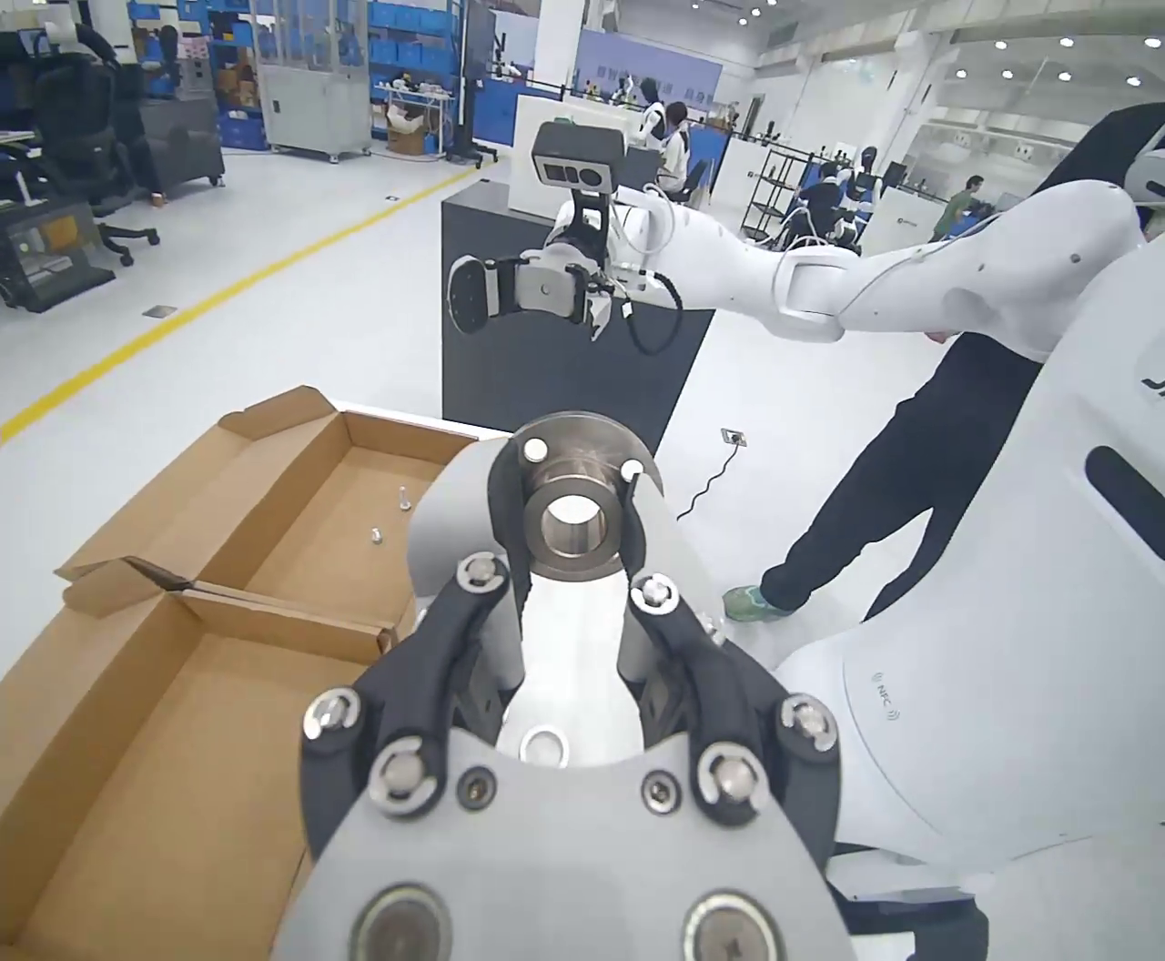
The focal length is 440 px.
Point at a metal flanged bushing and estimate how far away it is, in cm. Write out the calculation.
Pixel: (576, 481)
Edge pixels: (583, 412), (600, 577)
Span in pixels = √((600 - 583)² + (577 - 412)²) = 166 px
Real span ≈ 5.2 cm
Distance = focal length · real span / span in pixels = 440 · 5.2 / 166 = 13.8 cm
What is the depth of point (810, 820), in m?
0.06
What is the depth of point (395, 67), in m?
4.75
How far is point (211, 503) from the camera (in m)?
0.56
